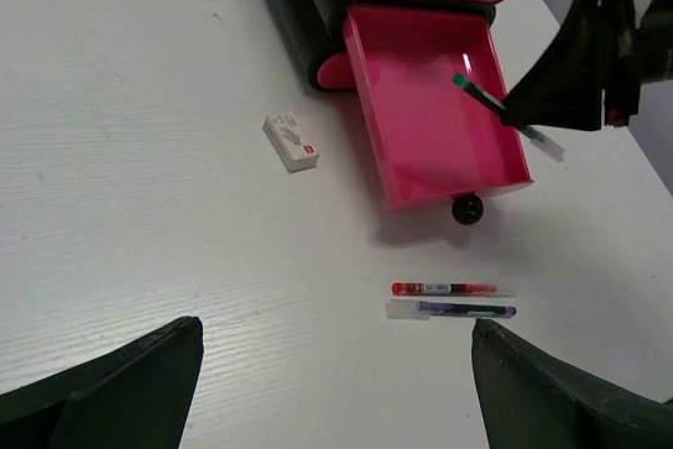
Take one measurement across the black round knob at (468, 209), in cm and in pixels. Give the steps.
True size: about 2.9 cm
Endpoints: (452, 209), (483, 209)
Size in the image = 483 - 452 = 31 px
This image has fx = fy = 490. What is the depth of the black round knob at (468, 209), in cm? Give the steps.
Distance = focal length * true size / size in the image = 490 * 2.9 / 31 = 45.8 cm
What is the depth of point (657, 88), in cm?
73.0
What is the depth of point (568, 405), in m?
0.081
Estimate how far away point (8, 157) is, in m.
0.359
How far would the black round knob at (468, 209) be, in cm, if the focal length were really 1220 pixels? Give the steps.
Distance = focal length * true size / size in the image = 1220 * 2.9 / 31 = 114.1 cm
